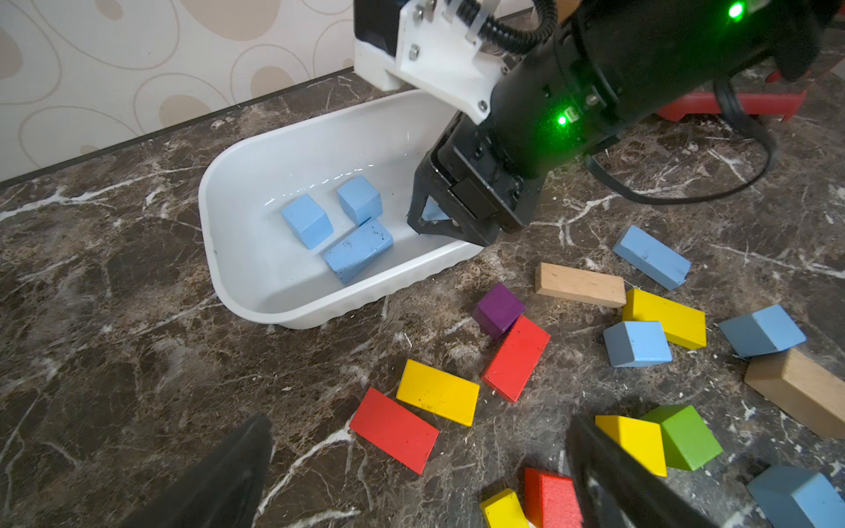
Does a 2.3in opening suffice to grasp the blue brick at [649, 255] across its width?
Yep
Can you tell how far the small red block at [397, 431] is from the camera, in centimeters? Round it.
21
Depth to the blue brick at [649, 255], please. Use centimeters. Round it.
28
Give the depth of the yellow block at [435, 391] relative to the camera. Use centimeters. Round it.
23
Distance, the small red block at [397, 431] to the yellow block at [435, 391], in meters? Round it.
0.04
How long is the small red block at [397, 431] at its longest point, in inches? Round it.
2
